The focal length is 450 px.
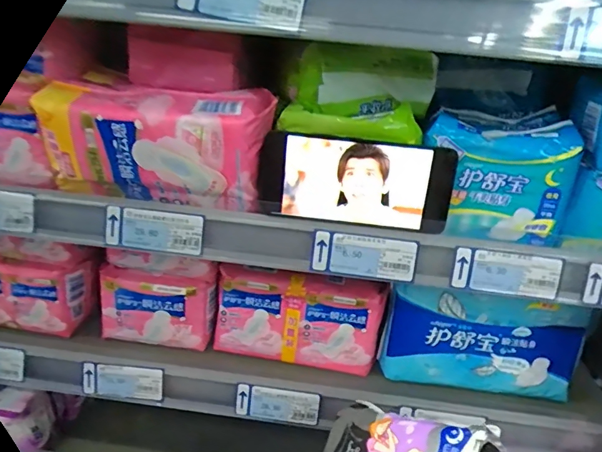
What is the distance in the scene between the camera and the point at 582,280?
397 mm

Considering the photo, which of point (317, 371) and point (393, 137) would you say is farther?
point (317, 371)

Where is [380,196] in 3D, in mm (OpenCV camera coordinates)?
(71, -27, 400)

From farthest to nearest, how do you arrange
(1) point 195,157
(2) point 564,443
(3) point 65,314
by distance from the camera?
(3) point 65,314
(2) point 564,443
(1) point 195,157

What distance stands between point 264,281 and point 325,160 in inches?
7.35

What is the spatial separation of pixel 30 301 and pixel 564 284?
58.2cm

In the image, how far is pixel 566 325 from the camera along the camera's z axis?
1.553ft

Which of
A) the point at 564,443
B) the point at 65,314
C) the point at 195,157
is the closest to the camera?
the point at 195,157

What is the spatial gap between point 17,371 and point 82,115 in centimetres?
33.5

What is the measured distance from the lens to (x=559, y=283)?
39.8 cm

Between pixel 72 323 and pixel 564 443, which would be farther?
pixel 72 323

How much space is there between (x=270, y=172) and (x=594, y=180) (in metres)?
0.286

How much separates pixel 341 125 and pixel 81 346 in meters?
0.404

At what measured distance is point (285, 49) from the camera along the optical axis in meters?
0.396

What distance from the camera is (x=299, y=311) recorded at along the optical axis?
1.699 feet

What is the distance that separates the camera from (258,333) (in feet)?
1.767

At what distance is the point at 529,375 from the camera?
496 mm

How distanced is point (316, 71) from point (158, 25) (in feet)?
0.453

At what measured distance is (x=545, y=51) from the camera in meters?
0.321

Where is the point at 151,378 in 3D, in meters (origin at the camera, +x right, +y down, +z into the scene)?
(-0.172, 0.175, 0.512)

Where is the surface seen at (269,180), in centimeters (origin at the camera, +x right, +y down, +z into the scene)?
(-2.9, -4.1, 40.7)

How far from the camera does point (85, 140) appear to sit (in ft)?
1.247
